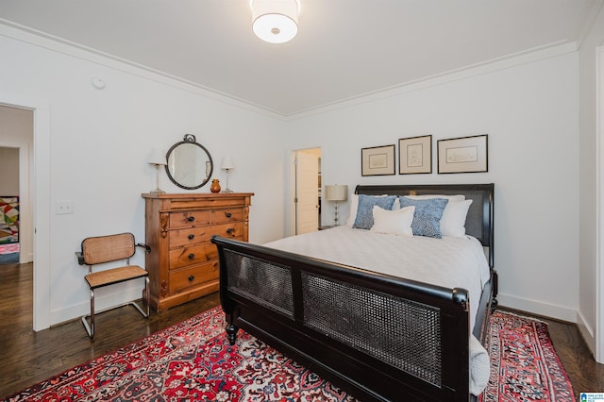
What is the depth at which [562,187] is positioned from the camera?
2.54 m

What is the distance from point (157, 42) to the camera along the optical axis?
2.51 metres

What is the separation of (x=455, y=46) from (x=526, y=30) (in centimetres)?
55

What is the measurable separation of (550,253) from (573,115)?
4.47 ft

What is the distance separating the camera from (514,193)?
2.79 m

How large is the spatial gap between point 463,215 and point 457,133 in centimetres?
108

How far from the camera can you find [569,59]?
252 centimetres

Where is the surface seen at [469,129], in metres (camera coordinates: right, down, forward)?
(1.98, -0.84, 3.06)

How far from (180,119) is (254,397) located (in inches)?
126

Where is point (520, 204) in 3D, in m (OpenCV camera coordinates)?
(2.33, 0.04, 2.76)

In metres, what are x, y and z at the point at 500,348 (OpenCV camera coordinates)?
(1.60, 1.19, 2.09)

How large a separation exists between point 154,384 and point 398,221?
2441 mm

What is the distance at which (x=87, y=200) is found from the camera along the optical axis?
270 centimetres

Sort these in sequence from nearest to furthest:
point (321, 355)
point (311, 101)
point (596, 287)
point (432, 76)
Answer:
1. point (321, 355)
2. point (596, 287)
3. point (432, 76)
4. point (311, 101)

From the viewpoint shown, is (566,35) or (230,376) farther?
(566,35)

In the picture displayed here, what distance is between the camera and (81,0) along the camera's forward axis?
1.95 meters

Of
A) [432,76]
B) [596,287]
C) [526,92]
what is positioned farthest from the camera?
[432,76]

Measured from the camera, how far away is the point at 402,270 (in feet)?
5.08

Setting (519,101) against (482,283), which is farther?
(519,101)

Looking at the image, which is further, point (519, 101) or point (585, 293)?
point (519, 101)

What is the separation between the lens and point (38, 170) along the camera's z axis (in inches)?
94.4

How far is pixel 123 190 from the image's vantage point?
9.62 ft

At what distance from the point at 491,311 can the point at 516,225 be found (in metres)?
0.97
